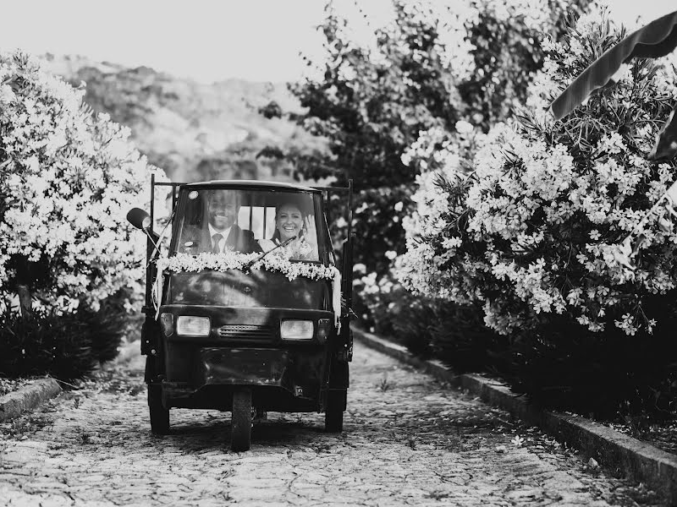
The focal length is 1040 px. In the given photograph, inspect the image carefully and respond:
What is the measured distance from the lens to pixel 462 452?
8876 mm

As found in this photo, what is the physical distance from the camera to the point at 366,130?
2434 cm

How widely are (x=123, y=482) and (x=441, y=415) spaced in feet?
16.3

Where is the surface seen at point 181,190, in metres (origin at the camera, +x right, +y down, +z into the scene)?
(-1.39, -0.56, 9.28)

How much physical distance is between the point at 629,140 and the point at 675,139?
943 millimetres

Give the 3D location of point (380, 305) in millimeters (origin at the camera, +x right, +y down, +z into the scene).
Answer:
(962, 1195, 24001)

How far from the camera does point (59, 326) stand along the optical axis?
1262 centimetres

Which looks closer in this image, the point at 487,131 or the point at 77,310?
the point at 77,310

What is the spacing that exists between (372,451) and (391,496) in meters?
1.92

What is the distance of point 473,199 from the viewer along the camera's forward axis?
9.36 metres

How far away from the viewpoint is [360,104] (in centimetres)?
2416

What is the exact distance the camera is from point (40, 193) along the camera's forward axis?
1233 centimetres

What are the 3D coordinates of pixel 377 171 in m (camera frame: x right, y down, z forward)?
(0.95, -1.99, 25.17)

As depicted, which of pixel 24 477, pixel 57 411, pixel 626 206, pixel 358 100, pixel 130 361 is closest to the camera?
pixel 24 477

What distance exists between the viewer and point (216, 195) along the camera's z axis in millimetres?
9194

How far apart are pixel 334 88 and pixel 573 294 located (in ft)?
59.6

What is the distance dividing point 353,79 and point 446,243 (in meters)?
15.2

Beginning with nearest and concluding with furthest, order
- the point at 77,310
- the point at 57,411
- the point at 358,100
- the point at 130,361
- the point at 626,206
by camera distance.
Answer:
the point at 626,206 < the point at 57,411 < the point at 77,310 < the point at 130,361 < the point at 358,100

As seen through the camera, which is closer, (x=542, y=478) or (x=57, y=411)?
(x=542, y=478)

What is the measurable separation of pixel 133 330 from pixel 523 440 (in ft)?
40.6

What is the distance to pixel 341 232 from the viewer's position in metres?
24.4

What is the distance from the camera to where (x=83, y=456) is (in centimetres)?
825

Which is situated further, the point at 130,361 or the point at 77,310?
the point at 130,361
